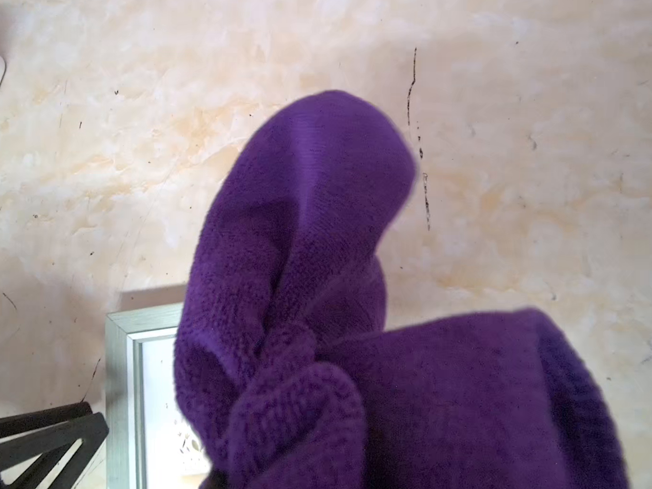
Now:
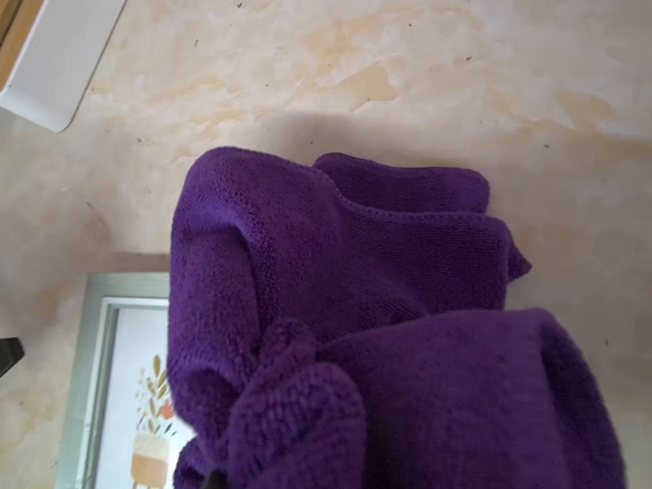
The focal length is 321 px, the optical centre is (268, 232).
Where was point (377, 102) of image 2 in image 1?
hidden
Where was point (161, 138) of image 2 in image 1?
[58, 213]
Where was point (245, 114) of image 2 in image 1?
[133, 188]
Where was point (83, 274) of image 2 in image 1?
out of view
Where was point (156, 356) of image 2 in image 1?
hidden
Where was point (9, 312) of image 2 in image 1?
out of view
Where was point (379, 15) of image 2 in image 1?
[228, 107]
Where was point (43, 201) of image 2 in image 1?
out of view
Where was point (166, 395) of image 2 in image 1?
hidden
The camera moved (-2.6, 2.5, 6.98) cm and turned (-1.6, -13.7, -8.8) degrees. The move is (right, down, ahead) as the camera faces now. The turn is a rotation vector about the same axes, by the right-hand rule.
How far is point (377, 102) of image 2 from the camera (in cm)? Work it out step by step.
Match in image 1: hidden, so can't triangulate
Depth by eye ≈ 20.9 cm
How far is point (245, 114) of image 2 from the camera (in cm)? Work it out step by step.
Match in image 1: (133, 188)
Lens distortion: small, but non-square pixels can throw off triangulation
Depth by eye ≈ 25.0 cm
